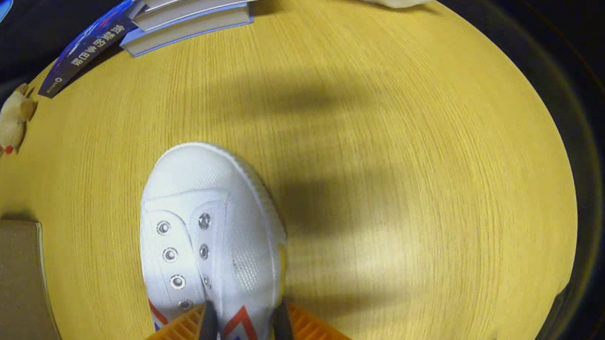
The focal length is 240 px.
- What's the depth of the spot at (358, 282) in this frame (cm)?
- Roughly 14.2 cm from the viewpoint.
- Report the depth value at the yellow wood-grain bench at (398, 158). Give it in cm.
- I'd estimate 16.6 cm.
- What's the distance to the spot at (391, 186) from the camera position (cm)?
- 16.0 cm.
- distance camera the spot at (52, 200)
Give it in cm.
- Depth: 18.4 cm.
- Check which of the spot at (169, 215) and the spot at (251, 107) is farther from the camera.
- The spot at (251, 107) is further away.
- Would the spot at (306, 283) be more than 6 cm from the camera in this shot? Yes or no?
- yes
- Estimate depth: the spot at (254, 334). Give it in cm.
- Maybe 10.0 cm.
